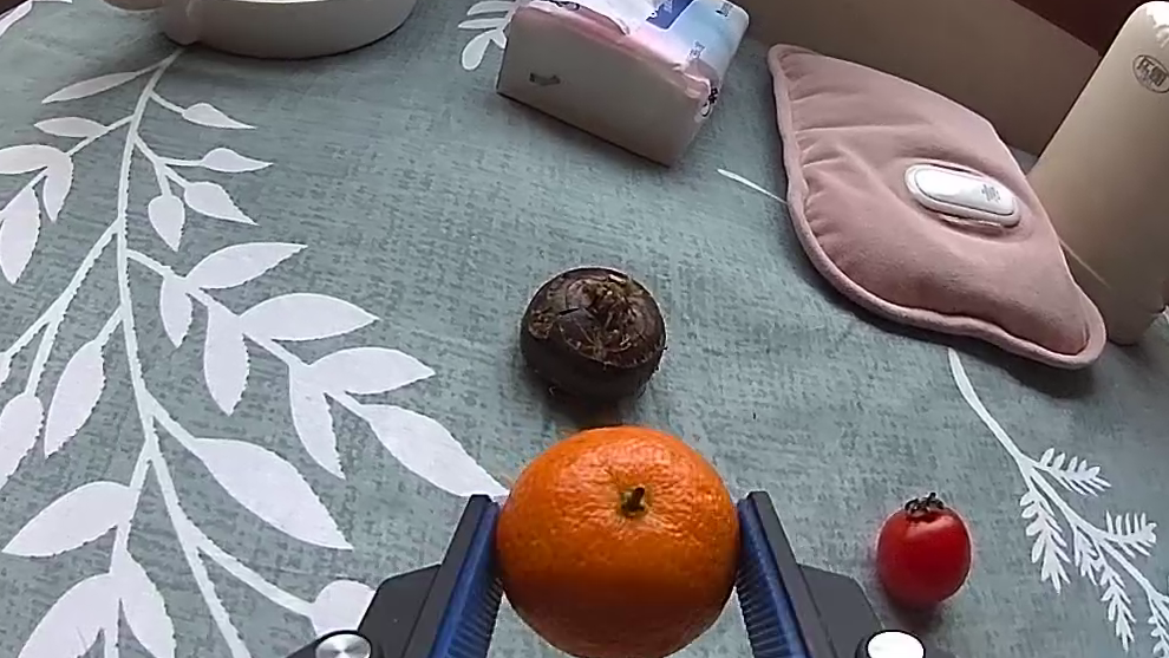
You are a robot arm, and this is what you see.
If someone said the tissue pack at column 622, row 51 is to the right of the red tomato at column 923, row 552 in this photo, would they be right? Answer: no
Cutting the print down the middle and keeping only the right piece, would you still have most of the red tomato at column 923, row 552? Answer: yes
